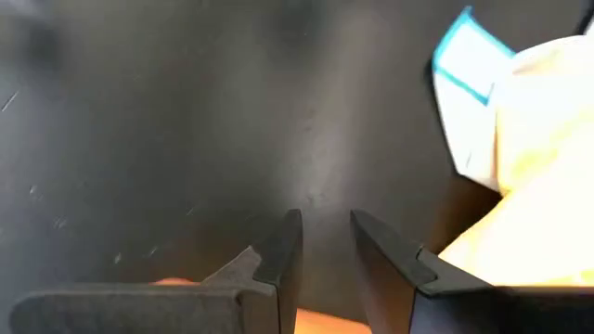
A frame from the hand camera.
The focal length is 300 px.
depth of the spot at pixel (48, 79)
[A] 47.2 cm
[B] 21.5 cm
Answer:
B
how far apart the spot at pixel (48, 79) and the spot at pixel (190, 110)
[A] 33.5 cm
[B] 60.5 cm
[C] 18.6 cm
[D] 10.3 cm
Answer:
D
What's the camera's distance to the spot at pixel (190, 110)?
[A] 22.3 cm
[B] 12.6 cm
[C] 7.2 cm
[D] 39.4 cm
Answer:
A
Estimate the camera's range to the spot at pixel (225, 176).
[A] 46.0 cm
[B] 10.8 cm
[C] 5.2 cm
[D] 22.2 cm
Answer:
D
